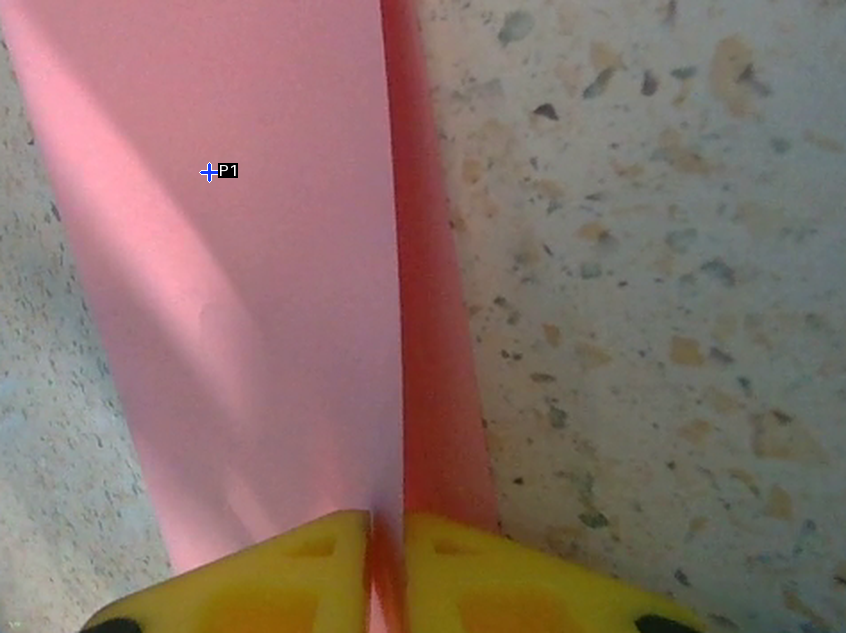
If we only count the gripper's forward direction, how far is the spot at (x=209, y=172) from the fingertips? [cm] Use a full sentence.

In the gripper's forward direction, the gap from the tips to the spot at (x=209, y=172) measures 3.2 centimeters.

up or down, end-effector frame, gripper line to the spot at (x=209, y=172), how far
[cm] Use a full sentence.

To bring the jaws onto the spot at (x=209, y=172) vertically in the wrist view, the gripper should travel 4.2 centimeters up.

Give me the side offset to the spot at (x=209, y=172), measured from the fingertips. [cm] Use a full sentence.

Relative to the jaws, the side-to-side position of the spot at (x=209, y=172) is 2.6 centimeters to the left.

